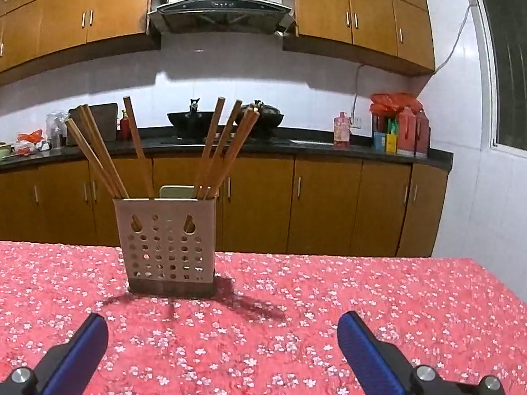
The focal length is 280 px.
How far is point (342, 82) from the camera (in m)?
1.727
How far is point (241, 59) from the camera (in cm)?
168.2
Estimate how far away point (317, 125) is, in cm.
185.7
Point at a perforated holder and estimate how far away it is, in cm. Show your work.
Position in the image: (168, 236)
Endpoints: (121, 247), (214, 248)
Span in pixels = √((214 − 121)² + (248 − 247)²) = 93 px
Physical span ≈ 12.7 cm
Distance from the camera = focal length × physical span ÷ span in pixels = 280 × 12.7 ÷ 93 = 38.2 cm
